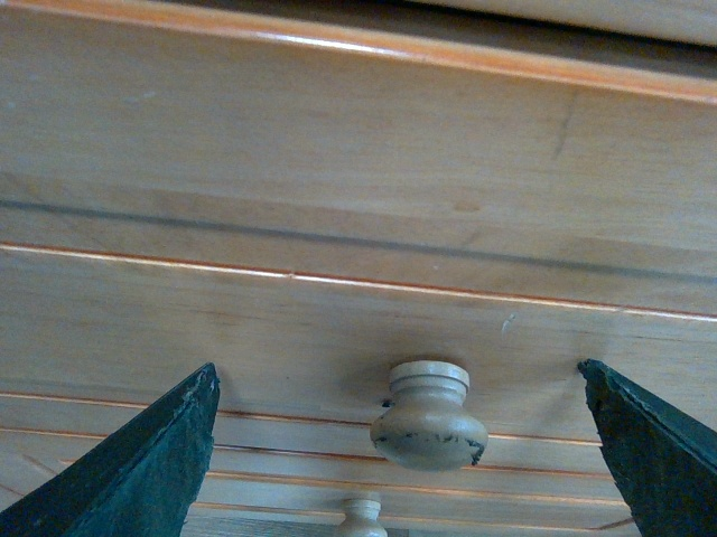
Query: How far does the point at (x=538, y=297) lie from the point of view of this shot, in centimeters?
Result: Close to 8.1 cm.
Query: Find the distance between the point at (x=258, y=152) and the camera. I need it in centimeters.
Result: Roughly 5.9 cm from the viewpoint.
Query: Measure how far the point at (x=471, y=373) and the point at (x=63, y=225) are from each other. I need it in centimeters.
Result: That's roughly 8.6 cm.
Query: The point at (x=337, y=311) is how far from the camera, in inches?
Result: Its depth is about 3.4 in.
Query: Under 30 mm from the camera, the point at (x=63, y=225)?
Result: no
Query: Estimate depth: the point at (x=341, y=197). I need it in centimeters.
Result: Approximately 6.4 cm.
